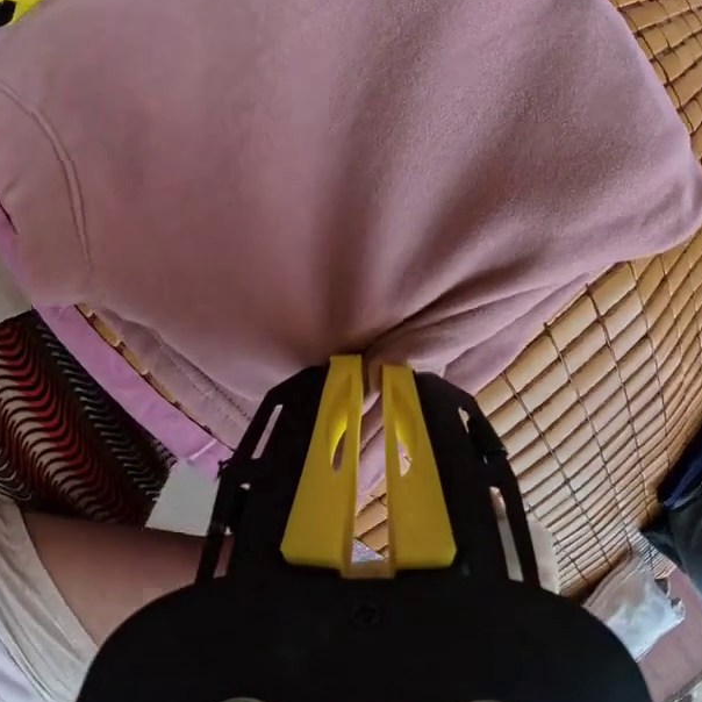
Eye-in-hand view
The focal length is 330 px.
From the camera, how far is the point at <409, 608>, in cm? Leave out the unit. 4.3
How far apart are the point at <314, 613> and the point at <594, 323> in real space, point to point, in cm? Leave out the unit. 22.8
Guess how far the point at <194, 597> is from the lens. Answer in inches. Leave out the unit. 1.8
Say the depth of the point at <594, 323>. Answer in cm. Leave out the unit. 18.3
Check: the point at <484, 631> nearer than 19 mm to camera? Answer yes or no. no
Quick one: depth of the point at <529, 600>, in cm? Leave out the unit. 4.2
